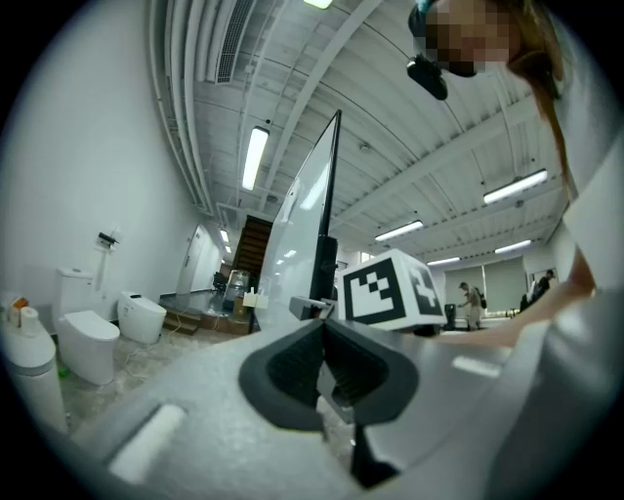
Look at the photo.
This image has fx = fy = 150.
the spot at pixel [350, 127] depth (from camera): 1.3 m
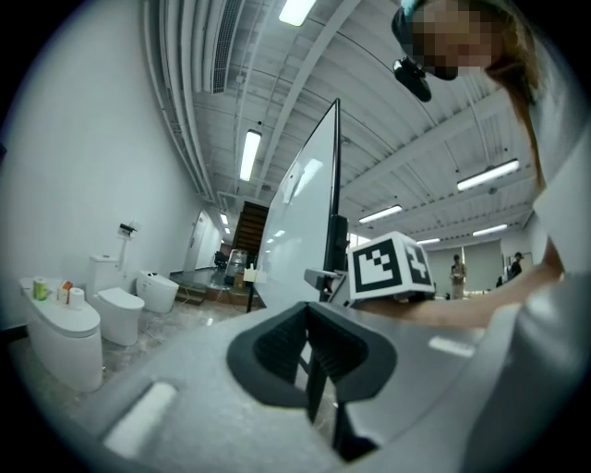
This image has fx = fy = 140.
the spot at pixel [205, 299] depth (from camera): 2.4 m
